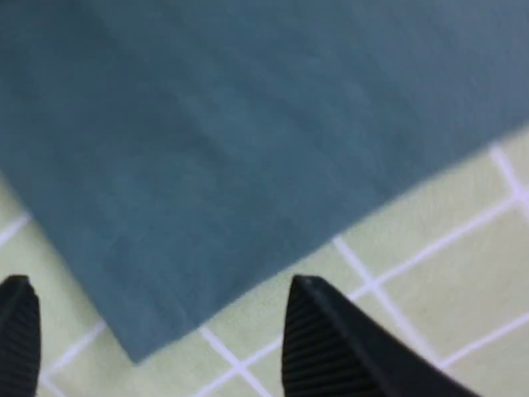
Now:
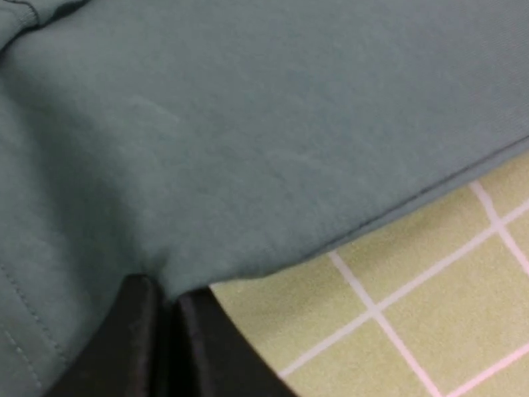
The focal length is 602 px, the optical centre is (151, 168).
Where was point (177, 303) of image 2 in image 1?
on the gripper
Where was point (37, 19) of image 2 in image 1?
out of view
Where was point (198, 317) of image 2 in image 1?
on the gripper
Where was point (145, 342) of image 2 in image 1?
on the gripper
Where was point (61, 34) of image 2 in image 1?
out of view
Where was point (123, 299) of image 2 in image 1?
on the gripper
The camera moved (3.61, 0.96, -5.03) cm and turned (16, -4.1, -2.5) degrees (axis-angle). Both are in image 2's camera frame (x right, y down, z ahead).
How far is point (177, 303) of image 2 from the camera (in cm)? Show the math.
Match in image 1: it moves with the camera, so can't triangulate
Depth ~ 10.3 cm
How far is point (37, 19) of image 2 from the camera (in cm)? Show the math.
Match in image 1: out of view, so can't triangulate
Depth ~ 17.1 cm
